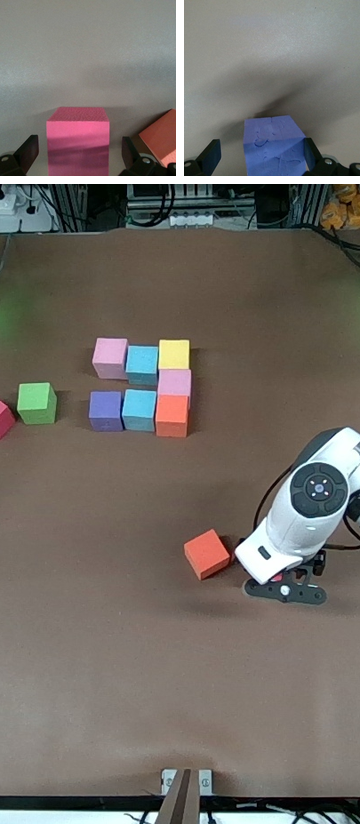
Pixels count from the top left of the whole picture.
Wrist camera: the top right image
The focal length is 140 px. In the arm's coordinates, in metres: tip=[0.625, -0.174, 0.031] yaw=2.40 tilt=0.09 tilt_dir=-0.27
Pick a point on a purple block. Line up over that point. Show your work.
Purple block: at (275, 147)
Spot straight below the gripper: (262, 140)
Offset right in the picture ≈ 0.017 m
Offset up in the picture ≈ 0.007 m (as if seen from straight overhead; perspective puts the point's pixel below the landing spot)
Picture right, in the arm's axes = (cos(yaw), sin(yaw)) = (cos(2.40), sin(2.40)) = (-0.737, 0.675)
Picture up, in the arm's axes = (-sin(yaw), cos(yaw)) = (-0.675, -0.737)
Move = offset right × picture right + offset up × picture up = 0.017 × (-0.737, 0.675) + 0.007 × (-0.675, -0.737) = (-0.017, 0.006) m
Target = tip + move = (0.625, -0.174) + (-0.017, 0.006) = (0.608, -0.168) m
Length of the move = √((-0.017)² + 0.006²) = 0.018 m
Lined up before moving (within 0.02 m)? 0.018 < 0.02, so yes
